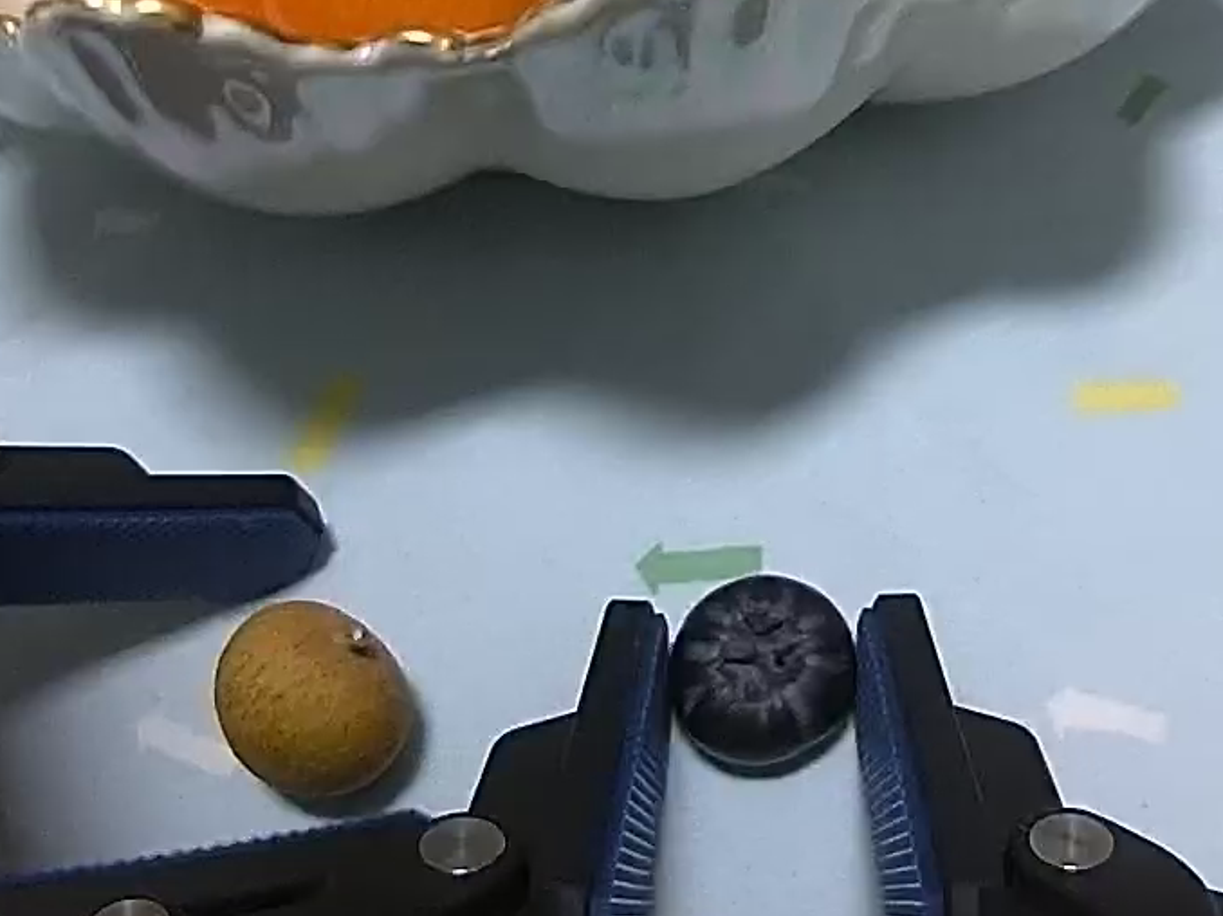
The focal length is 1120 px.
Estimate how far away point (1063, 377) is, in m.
0.15
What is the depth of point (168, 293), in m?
0.16
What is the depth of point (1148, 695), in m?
0.12
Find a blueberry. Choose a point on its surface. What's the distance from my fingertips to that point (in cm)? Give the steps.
Where the fingertips would meet: at (767, 648), depth ≈ 12.9 cm
Blueberry: at (762, 673), depth ≈ 11.5 cm
Forward = object depth - fingertip depth = 11.5 - 12.9 = -1.4 cm
Right of the fingertips ≈ -0.1 cm
Down from the fingertips ≈ -0.1 cm
Total distance = sqrt(forward^2 + right^2 + down^2) = sqrt((-1.4)^2 + (-0.1)^2 + (-0.1)^2) = 1.4 cm
